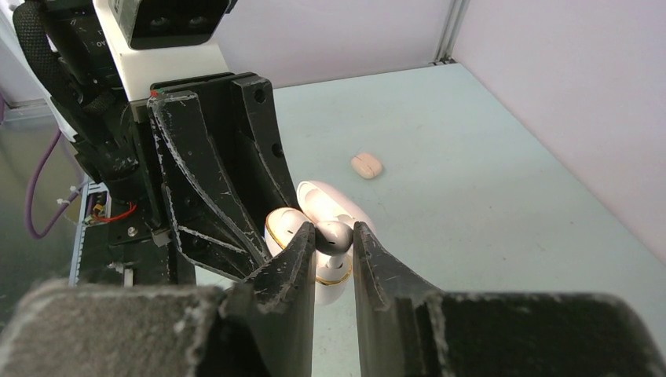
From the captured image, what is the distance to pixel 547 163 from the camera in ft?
2.187

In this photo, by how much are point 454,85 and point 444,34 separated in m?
0.180

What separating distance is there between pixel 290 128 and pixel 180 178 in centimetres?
52.1

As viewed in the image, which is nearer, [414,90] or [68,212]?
[68,212]

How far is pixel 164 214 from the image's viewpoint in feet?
0.653

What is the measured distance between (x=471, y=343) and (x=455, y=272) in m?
0.518

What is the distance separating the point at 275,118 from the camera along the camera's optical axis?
0.199m

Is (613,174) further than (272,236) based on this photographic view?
Yes

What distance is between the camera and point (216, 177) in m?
0.173

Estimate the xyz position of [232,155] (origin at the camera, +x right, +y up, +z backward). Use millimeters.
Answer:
(-63, 20, -205)

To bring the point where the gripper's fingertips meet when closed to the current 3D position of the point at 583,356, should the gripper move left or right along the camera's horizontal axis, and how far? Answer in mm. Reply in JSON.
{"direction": "right", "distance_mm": 23}

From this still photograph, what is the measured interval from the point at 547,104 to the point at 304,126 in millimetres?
494

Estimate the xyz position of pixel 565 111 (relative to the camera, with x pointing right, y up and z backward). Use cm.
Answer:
(44.0, 14.8, -64.3)

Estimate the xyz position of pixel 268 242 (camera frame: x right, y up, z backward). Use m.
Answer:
(-0.034, -0.027, -0.173)

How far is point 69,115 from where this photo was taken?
0.252 m

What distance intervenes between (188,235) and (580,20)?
715 mm

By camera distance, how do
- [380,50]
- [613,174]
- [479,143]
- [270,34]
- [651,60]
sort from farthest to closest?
[380,50]
[270,34]
[479,143]
[613,174]
[651,60]

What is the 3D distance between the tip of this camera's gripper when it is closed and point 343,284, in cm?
3.0

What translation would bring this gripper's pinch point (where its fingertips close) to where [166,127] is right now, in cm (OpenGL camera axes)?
(-7.8, 4.7, -0.8)

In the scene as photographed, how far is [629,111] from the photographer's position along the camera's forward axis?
0.539 meters

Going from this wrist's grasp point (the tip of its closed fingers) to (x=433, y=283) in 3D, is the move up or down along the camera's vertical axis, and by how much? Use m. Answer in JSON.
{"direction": "down", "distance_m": 0.120}

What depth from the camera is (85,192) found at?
556mm

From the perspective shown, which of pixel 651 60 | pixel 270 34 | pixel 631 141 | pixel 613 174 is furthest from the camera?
pixel 270 34

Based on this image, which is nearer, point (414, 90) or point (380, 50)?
point (414, 90)

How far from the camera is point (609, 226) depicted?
0.578 meters

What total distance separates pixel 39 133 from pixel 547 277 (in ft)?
3.061

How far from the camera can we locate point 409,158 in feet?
2.150
